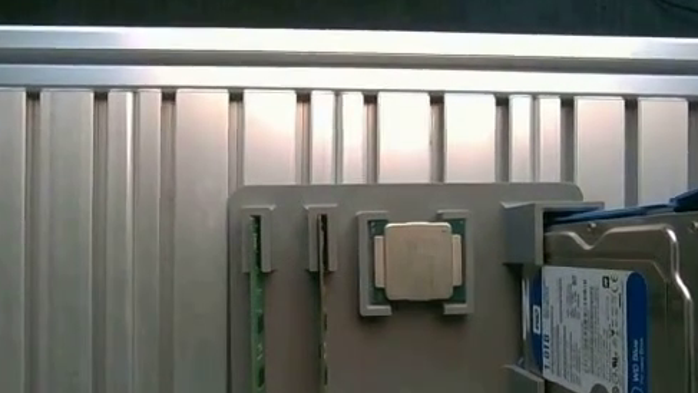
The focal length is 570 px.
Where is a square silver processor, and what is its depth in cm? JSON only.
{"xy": [420, 268], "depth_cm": 31.5}
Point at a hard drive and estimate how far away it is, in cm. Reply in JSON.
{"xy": [649, 369], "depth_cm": 21.1}
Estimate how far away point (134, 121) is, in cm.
33.3
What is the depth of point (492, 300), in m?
0.331
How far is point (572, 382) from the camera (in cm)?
26.9
